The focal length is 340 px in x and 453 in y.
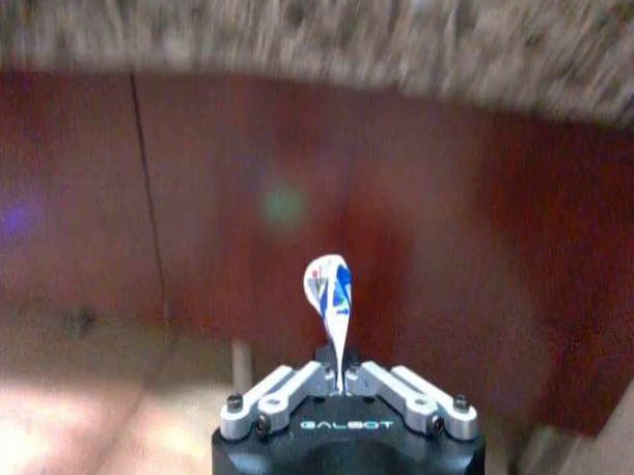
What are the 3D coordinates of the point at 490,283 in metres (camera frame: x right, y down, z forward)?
(0.249, 0.050, 0.484)

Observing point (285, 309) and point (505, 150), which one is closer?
point (505, 150)

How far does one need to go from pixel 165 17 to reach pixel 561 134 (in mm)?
465

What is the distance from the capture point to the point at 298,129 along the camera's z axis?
1.508 ft

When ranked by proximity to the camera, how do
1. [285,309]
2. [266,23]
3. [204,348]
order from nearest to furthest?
[266,23] → [285,309] → [204,348]

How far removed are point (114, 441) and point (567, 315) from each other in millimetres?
836

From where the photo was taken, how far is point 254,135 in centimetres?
47.6

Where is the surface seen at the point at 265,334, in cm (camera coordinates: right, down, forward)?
(-9.4, 13.1, 60.5)

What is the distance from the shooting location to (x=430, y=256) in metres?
0.49

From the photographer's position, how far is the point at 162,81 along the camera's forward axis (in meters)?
0.47

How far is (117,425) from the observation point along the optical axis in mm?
712

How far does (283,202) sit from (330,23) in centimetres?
20.5

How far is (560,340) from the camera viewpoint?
0.49 metres

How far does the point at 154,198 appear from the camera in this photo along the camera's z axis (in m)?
0.55

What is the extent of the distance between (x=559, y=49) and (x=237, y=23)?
1.080 ft

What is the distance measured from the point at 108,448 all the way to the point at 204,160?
1.678 feet

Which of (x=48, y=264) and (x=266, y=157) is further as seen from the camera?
(x=48, y=264)

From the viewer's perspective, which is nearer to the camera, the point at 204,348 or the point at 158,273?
the point at 158,273

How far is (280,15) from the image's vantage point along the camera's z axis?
36.8 centimetres

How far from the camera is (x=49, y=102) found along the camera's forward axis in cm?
52.3

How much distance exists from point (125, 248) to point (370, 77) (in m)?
0.48

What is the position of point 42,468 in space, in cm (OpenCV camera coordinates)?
(-53.1, 33.4, 64.4)

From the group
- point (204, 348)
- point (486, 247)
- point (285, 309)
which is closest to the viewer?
point (486, 247)
